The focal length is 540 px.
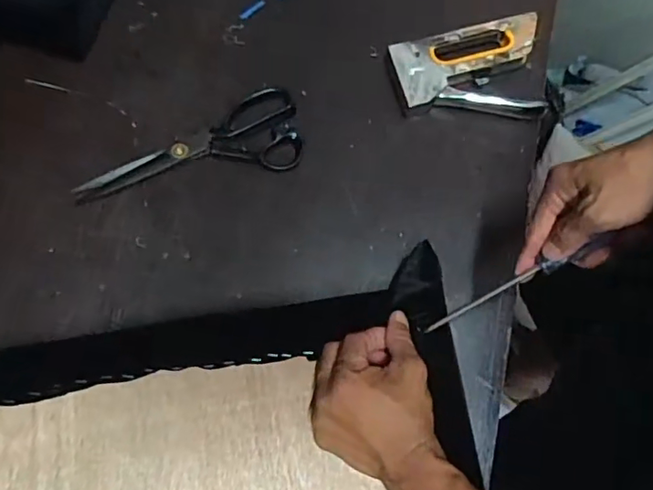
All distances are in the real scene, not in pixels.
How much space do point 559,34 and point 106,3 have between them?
3.191 ft

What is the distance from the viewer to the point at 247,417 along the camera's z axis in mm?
465

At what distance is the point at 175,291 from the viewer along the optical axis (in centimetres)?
54.5

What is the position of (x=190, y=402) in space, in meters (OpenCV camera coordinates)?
(-0.117, 0.135, 0.465)

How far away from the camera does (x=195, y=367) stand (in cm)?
47.1

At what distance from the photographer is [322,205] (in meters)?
0.581

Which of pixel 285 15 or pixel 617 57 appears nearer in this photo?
pixel 285 15

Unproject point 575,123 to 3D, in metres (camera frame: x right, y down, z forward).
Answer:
(0.624, -0.303, 1.355)

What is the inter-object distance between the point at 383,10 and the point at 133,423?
526mm

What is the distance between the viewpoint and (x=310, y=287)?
552mm

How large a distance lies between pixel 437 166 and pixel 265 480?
0.359 meters

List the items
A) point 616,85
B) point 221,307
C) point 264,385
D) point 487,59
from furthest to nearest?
point 616,85 > point 487,59 > point 221,307 > point 264,385

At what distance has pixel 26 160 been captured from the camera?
0.590 m

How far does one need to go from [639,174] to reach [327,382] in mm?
271

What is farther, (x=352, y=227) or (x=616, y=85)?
(x=616, y=85)

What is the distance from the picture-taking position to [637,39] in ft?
3.857

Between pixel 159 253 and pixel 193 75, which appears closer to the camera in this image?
pixel 159 253

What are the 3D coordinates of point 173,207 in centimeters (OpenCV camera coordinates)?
(-16.1, -4.0, 57.0)

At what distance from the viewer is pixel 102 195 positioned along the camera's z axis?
22.49 inches

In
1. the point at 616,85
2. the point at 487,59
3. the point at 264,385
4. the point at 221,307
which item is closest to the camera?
the point at 264,385

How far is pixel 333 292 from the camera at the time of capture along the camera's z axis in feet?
1.814

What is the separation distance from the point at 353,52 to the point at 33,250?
16.62 inches

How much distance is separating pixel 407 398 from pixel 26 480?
32.4 cm
